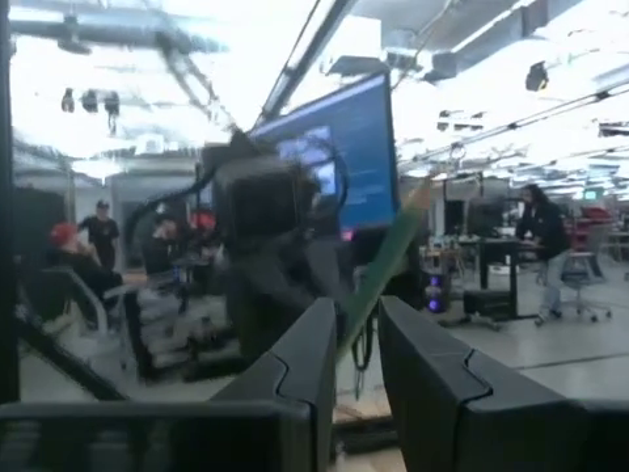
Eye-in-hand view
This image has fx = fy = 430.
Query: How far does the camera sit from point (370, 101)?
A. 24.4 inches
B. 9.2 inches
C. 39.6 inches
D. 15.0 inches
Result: C. 39.6 inches
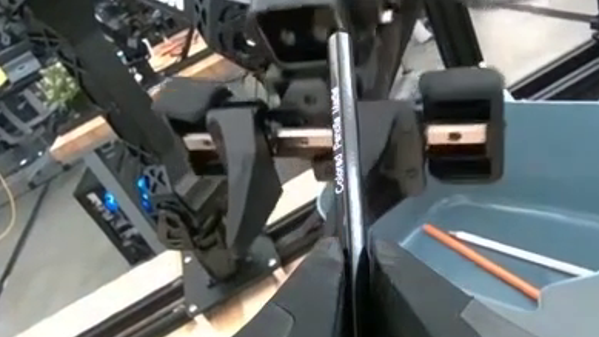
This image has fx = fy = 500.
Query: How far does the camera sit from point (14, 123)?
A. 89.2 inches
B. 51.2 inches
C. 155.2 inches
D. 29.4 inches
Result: C. 155.2 inches
